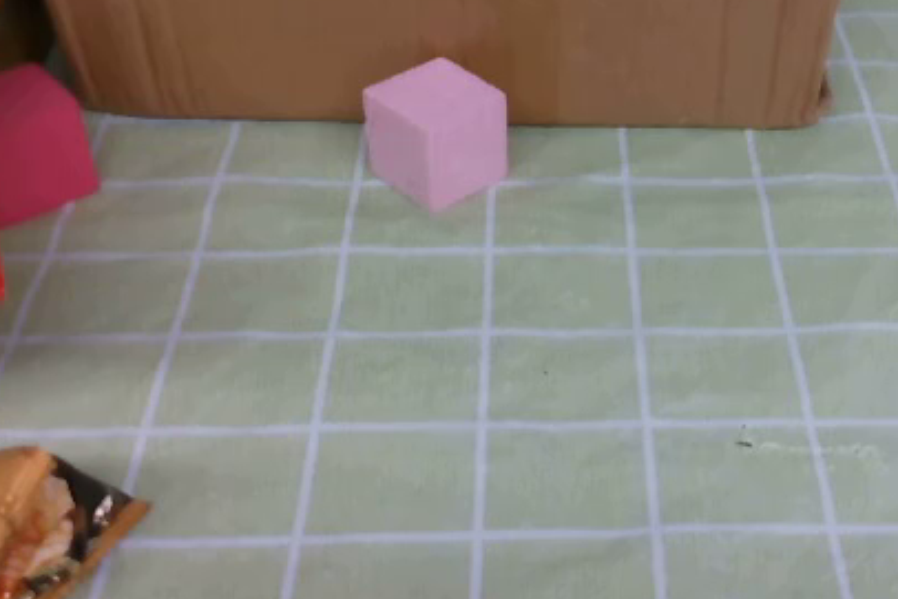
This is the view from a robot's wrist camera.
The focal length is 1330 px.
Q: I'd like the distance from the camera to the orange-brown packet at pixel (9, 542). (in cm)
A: 30.6 centimetres
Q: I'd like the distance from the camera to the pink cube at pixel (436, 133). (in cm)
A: 40.6 centimetres
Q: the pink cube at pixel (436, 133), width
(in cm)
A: 4.9 centimetres
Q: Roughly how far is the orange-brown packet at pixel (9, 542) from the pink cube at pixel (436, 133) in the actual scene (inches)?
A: 6.6 inches
